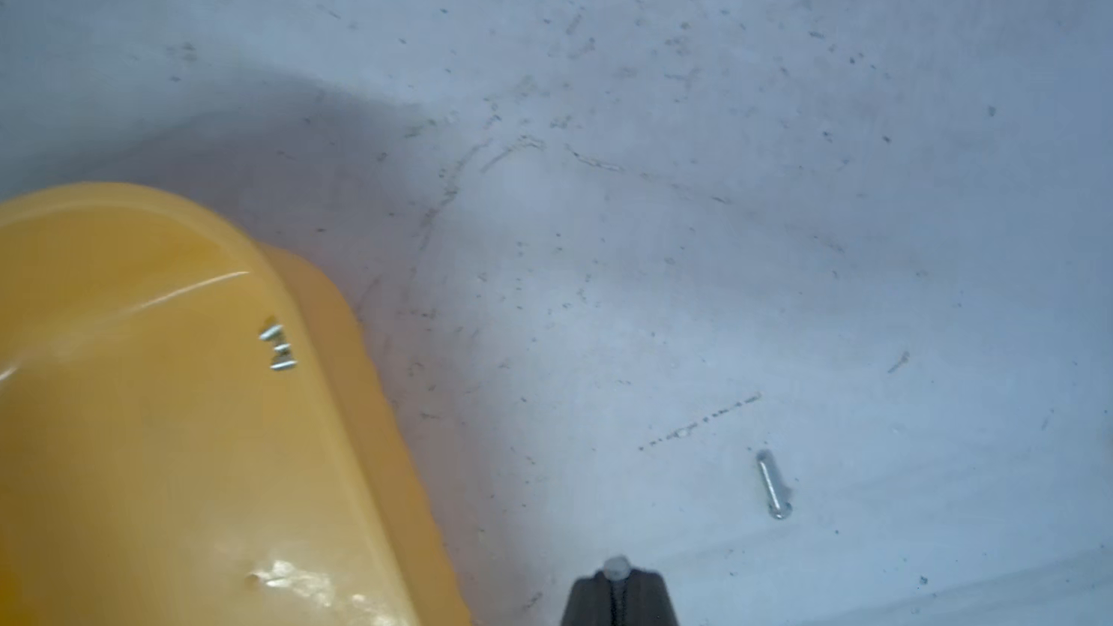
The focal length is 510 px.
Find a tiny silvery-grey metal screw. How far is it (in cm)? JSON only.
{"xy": [779, 505], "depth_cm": 21.1}
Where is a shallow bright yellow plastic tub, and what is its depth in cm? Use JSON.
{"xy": [180, 593], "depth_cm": 19.1}
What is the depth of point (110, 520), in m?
0.187
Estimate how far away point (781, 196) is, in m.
0.208
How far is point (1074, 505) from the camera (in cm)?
22.7
